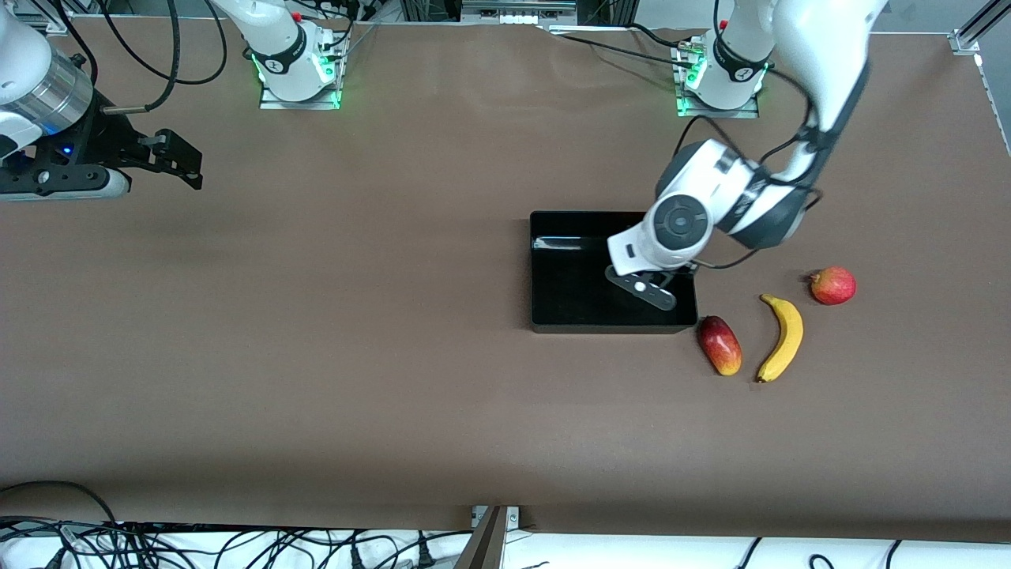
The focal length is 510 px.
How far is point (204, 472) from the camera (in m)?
0.99
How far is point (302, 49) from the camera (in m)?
1.18
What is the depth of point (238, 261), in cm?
112.7
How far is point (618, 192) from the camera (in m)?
1.19
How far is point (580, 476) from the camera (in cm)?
99.3
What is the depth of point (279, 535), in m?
0.95
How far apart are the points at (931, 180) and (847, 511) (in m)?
0.78
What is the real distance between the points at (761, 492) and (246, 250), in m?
1.17
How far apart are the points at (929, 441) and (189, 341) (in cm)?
150.1
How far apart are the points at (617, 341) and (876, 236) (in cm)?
64.2
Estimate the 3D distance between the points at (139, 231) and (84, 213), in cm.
14.3
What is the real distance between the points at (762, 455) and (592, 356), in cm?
37.4
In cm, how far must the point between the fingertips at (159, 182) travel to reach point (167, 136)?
11.9
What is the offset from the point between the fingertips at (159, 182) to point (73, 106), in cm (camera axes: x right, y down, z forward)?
4.2, -3.5, -18.6
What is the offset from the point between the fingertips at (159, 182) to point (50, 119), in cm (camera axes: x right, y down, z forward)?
3.0, -1.9, -19.7
